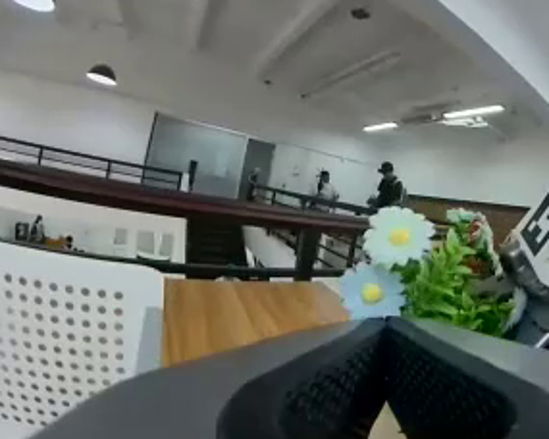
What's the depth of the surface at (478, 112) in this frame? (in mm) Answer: 3846
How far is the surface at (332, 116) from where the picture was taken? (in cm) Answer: 623.0
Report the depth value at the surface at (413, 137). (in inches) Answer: 231.1
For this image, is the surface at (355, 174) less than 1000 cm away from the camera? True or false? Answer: True.
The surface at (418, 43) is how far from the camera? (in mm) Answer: 3386
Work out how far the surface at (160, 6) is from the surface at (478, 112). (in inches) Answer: 235.2
